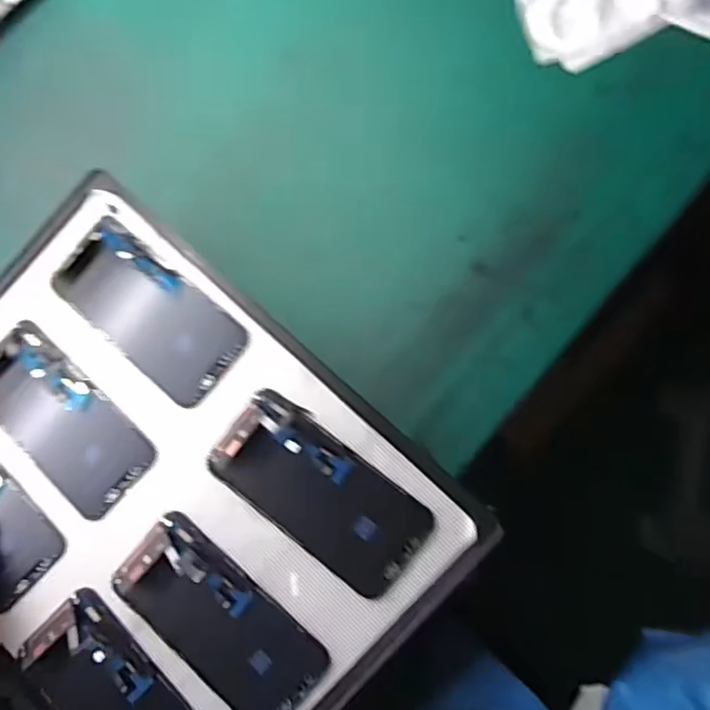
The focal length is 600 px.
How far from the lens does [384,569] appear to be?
0.39 m

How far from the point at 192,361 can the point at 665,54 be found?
53.0 cm

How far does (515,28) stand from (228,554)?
559 millimetres

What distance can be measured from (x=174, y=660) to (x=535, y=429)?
2.552ft

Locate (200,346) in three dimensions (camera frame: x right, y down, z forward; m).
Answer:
(-0.112, -0.005, 0.415)

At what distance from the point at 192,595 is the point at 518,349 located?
35.2 centimetres

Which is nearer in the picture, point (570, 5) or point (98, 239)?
point (98, 239)

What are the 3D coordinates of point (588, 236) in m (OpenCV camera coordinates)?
(0.205, -0.105, 0.599)

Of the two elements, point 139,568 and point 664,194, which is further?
point 664,194

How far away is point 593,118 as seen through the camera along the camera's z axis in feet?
2.06

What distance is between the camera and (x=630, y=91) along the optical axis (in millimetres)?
627

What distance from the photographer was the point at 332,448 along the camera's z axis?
0.40m

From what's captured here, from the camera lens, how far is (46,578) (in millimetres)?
389

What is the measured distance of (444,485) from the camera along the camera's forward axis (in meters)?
0.40

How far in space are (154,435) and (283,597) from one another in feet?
0.47

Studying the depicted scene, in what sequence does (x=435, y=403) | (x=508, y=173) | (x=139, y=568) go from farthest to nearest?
(x=508, y=173) → (x=435, y=403) → (x=139, y=568)

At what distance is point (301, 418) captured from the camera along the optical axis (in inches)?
15.94

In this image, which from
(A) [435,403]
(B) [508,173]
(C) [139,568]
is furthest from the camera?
(B) [508,173]

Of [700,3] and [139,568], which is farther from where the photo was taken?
[700,3]

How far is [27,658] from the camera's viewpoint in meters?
0.36

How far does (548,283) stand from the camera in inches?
22.98

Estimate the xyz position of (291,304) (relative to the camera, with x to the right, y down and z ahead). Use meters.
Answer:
(-0.068, -0.048, 0.605)

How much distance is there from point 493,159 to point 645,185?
0.13 meters
